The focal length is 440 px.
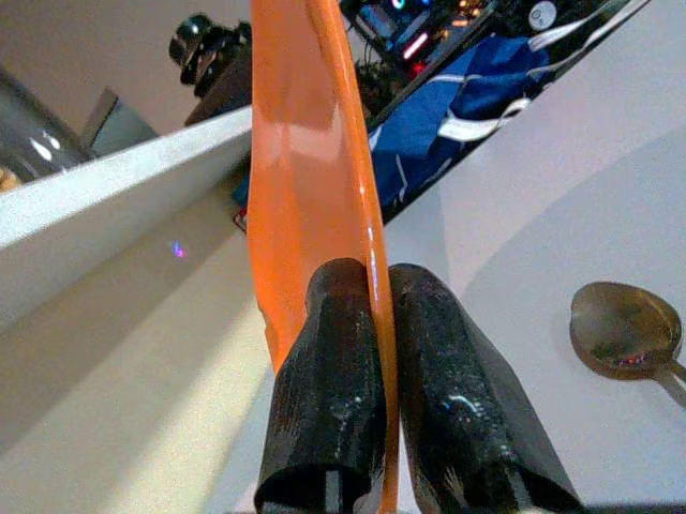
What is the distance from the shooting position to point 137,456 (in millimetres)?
426

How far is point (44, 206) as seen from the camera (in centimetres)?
28.4

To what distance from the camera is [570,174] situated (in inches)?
14.39

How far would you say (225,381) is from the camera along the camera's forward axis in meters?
0.56

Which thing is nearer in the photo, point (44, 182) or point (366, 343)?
point (366, 343)

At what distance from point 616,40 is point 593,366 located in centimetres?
47.1

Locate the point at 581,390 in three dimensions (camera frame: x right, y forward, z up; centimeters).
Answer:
(11.4, 20.7, -6.7)

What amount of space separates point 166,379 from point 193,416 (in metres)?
0.05

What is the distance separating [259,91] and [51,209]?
0.19 meters

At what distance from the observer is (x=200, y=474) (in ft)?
1.50

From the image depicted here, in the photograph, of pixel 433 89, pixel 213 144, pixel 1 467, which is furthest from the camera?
pixel 433 89

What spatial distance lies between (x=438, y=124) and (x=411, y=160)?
7.2 cm

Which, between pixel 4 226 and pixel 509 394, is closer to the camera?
pixel 509 394

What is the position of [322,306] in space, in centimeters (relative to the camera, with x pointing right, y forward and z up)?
(-0.4, 7.3, -0.9)

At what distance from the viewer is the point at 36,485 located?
35.8cm

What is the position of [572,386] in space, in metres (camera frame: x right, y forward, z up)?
(0.112, 0.212, -0.066)

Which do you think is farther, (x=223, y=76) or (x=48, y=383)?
(x=223, y=76)

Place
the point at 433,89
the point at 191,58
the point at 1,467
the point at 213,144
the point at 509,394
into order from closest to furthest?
1. the point at 509,394
2. the point at 1,467
3. the point at 213,144
4. the point at 433,89
5. the point at 191,58

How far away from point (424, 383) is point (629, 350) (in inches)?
7.42

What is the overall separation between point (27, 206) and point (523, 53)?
70.8 cm

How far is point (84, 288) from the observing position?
48.6 cm

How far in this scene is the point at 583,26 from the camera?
0.64 meters

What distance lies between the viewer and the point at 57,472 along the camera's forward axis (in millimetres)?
372
